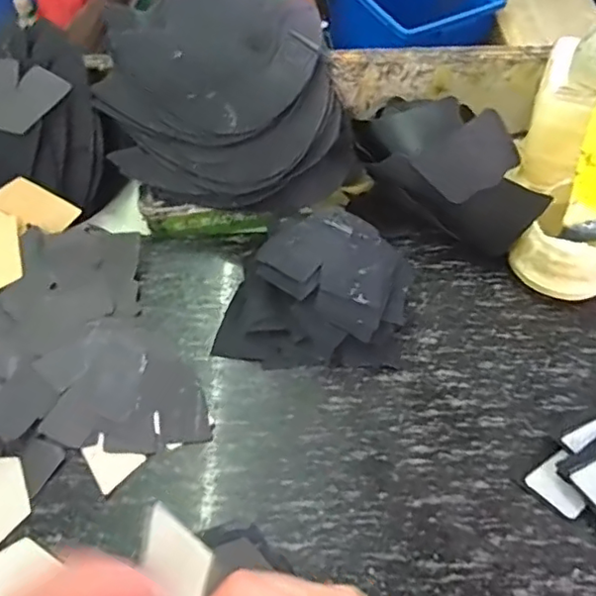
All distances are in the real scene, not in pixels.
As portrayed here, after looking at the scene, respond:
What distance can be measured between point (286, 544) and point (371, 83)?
1.319 ft

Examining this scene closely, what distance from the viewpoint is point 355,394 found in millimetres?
453

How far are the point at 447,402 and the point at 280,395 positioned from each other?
122 mm

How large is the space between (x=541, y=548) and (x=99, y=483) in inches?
11.41

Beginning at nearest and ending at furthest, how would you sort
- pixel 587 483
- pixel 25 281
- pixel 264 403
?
pixel 587 483 → pixel 264 403 → pixel 25 281

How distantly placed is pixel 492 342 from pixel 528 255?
0.243 ft

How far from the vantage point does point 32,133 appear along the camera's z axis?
1.674 feet

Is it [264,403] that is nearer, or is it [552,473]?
[552,473]

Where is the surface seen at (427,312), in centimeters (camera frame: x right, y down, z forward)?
(10.4, 1.1, 48.9)

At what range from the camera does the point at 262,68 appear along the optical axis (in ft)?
1.640

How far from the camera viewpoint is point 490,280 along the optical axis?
50.1 cm

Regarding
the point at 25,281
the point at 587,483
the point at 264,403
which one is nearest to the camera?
the point at 587,483

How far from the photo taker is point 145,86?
0.514 meters

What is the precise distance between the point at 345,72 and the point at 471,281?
0.739ft

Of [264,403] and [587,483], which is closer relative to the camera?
[587,483]

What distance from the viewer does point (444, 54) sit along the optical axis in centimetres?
54.3

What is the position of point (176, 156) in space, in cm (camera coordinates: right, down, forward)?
(-10.2, -12.0, 51.6)

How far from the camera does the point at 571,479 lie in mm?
397

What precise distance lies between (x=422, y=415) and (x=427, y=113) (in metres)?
0.243

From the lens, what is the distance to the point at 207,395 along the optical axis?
0.457 meters

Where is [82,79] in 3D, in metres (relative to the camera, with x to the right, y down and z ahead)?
(-0.184, -0.188, 0.524)

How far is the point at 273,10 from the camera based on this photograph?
51.5 cm

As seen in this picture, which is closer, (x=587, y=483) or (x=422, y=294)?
(x=587, y=483)
